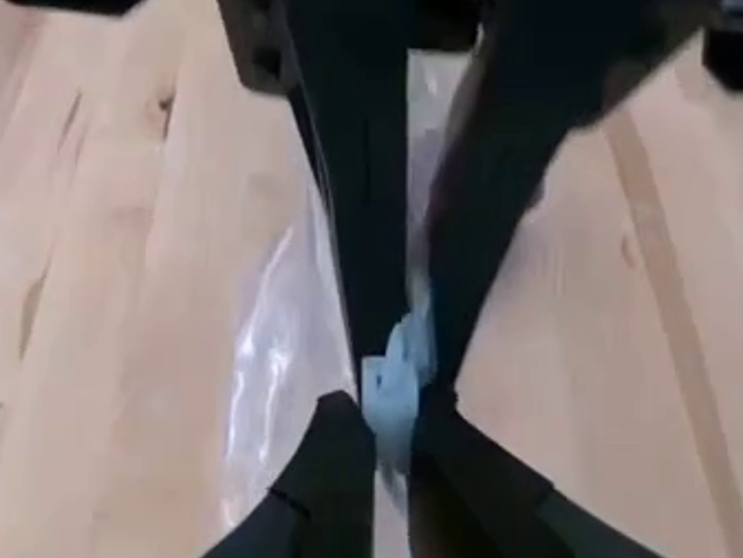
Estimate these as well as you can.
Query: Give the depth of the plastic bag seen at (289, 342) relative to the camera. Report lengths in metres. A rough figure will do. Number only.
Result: 0.26
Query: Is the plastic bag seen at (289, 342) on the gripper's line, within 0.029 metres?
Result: no
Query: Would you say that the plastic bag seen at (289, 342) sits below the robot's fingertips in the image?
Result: no
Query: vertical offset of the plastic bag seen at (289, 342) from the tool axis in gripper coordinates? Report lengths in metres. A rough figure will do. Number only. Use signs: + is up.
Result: -0.05
